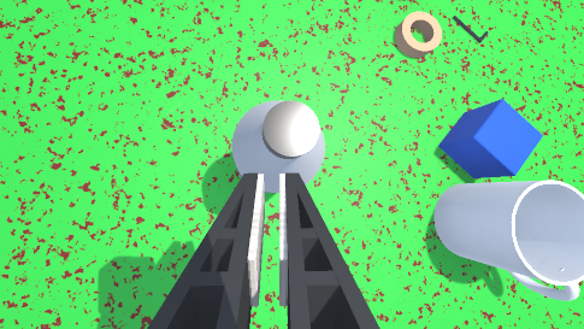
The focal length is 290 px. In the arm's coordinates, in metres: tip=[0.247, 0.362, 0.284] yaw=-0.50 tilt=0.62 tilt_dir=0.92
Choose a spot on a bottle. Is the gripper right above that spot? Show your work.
Bottle: pixel (283, 137)
Going straight down, the gripper lands at: (253, 192)
Error right in the image ≈ 0.010 m
Error up in the image ≈ 0.028 m
Image right, in the arm's axes = (cos(yaw), sin(yaw)) = (cos(-0.50), sin(-0.50)) = (0.878, -0.479)
Image up, in the arm's axes = (-sin(yaw), cos(yaw)) = (0.479, 0.878)
Move = error right · image right + error up · image up = 0.010 · (0.878, -0.479) + 0.028 · (0.479, 0.878) = (0.022, 0.020) m
New position = tip + move = (0.247, 0.362) + (0.022, 0.020) = (0.269, 0.382) m
Length of the move = √(0.022² + 0.020²) = 0.030 m
Lined up (within 0.02 m)? 0.030 ≥ 0.02, so no
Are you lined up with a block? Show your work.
Block: pixel (491, 141)
Going straight down, the gripper lands at: (253, 192)
Error right in the image ≈ 0.254 m
Error up in the image ≈ 0.054 m
Image right, in the arm's axes = (cos(yaw), sin(yaw)) = (cos(-0.50), sin(-0.50)) = (0.878, -0.479)
Image up, in the arm's axes = (-sin(yaw), cos(yaw)) = (0.479, 0.878)
Move = error right · image right + error up · image up = 0.254 · (0.878, -0.479) + 0.054 · (0.479, 0.878) = (0.249, -0.074) m
New position = tip + move = (0.247, 0.362) + (0.249, -0.074) = (0.496, 0.288) m
Length of the move = √(0.249² + (-0.074)²) = 0.260 m
Lined up (within 0.02 m)? 0.260 ≥ 0.02, so no
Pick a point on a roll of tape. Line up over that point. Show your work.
Roll of tape: pixel (425, 28)
Going straight down, the gripper lands at: (253, 192)
Error right in the image ≈ 0.224 m
Error up in the image ≈ 0.214 m
Image right, in the arm's axes = (cos(yaw), sin(yaw)) = (cos(-0.50), sin(-0.50)) = (0.878, -0.479)
Image up, in the arm's axes = (-sin(yaw), cos(yaw)) = (0.479, 0.878)
Move = error right · image right + error up · image up = 0.224 · (0.878, -0.479) + 0.214 · (0.479, 0.878) = (0.299, 0.081) m
New position = tip + move = (0.247, 0.362) + (0.299, 0.081) = (0.546, 0.443) m
Length of the move = √(0.299² + 0.081²) = 0.310 m
Lined up already (within 0.02 m)? 0.310 ≥ 0.02, so no
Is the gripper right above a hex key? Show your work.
Hex key: pixel (470, 31)
Going straight down, the gripper lands at: (253, 192)
Error right in the image ≈ 0.293 m
Error up in the image ≈ 0.218 m
Image right, in the arm's axes = (cos(yaw), sin(yaw)) = (cos(-0.50), sin(-0.50)) = (0.878, -0.479)
Image up, in the arm's axes = (-sin(yaw), cos(yaw)) = (0.479, 0.878)
Move = error right · image right + error up · image up = 0.293 · (0.878, -0.479) + 0.218 · (0.479, 0.878) = (0.362, 0.051) m
New position = tip + move = (0.247, 0.362) + (0.362, 0.051) = (0.609, 0.413) m
Length of the move = √(0.362² + 0.051²) = 0.366 m
Lined up (within 0.02 m)? 0.366 ≥ 0.02, so no
